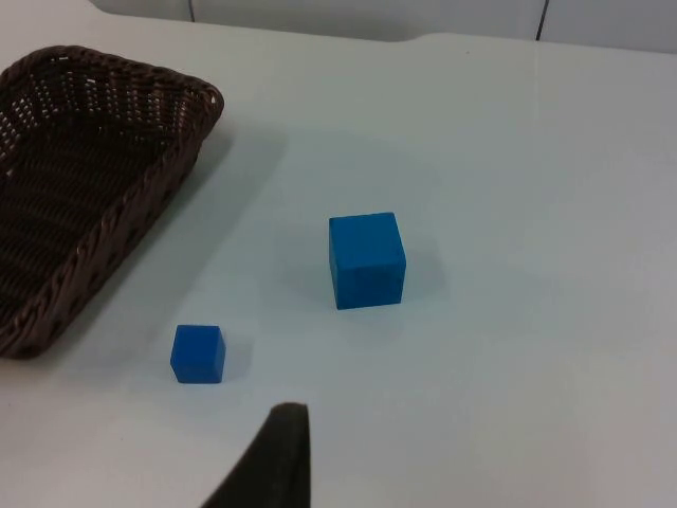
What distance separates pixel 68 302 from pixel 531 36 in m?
0.57

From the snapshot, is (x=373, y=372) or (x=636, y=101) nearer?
(x=373, y=372)

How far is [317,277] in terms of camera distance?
0.51 m

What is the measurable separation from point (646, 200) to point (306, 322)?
314mm

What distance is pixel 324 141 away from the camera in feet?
2.02

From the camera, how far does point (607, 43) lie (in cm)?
71.4

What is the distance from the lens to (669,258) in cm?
51.4

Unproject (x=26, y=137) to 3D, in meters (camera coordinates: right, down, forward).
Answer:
(-0.277, -0.121, 0.581)

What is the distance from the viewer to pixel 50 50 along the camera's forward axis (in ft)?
1.96

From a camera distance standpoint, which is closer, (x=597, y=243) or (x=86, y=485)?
(x=86, y=485)

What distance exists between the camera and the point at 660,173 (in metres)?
0.58

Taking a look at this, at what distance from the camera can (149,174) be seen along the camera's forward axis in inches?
19.09

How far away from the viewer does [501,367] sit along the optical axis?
45.0cm

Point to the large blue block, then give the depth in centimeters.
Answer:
(367, 260), 44.9 centimeters

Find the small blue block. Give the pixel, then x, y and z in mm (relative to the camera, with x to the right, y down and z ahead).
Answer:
[198,354], at (-91, 53, 424)

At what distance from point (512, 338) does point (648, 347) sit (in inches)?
3.71

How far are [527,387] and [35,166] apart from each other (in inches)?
17.90

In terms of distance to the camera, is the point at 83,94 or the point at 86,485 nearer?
the point at 86,485

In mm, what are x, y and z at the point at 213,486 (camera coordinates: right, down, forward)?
(-76, 131, 399)
